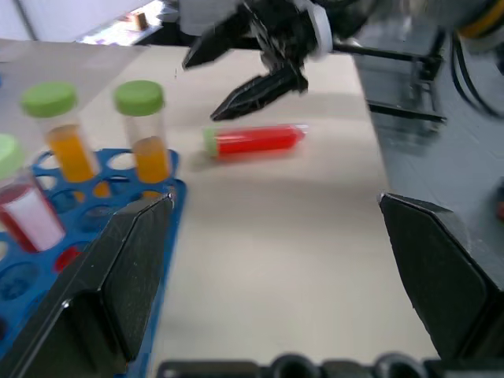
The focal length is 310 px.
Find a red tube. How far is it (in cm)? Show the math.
Pixel: (224, 142)
Opposite edges: (206, 144), (303, 138)
Apparent span = sqrt((303 - 206)^2 + (144 - 138)^2) = 97 px
Physical span ≈ 10.8 cm
Depth = focal length * physical span / apparent span = 310 * 10.8 / 97 = 34.5 cm
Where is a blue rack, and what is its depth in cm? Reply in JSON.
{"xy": [28, 275], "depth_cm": 19.5}
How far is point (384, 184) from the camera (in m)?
0.316
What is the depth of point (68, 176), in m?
0.252
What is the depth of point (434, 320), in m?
0.075
